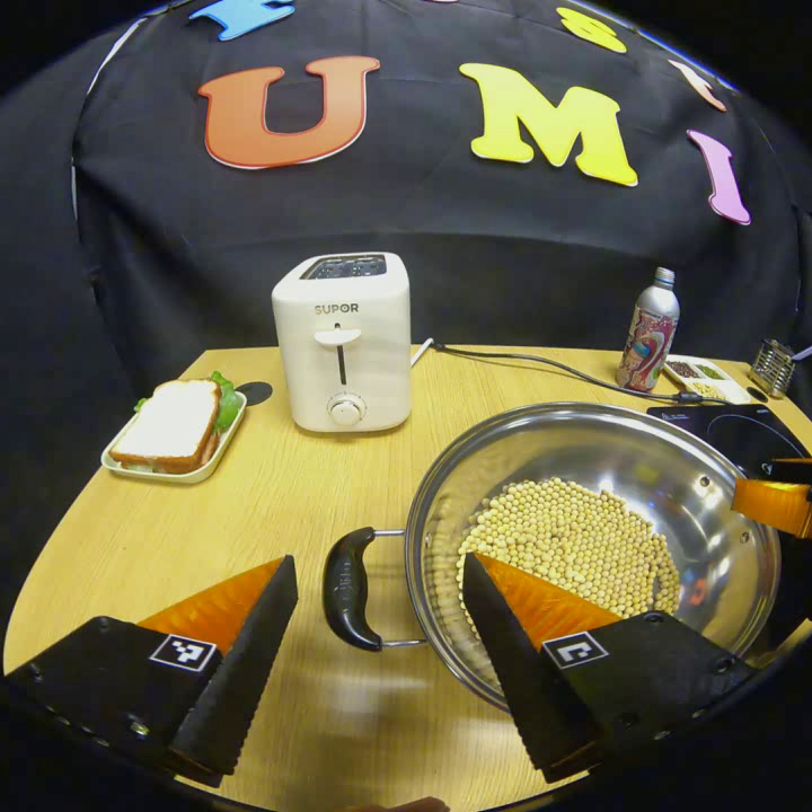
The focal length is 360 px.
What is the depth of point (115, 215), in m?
0.378
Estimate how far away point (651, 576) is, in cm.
17.4
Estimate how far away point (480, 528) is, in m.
0.221
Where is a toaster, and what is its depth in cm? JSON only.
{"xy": [340, 297], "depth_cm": 25.6}
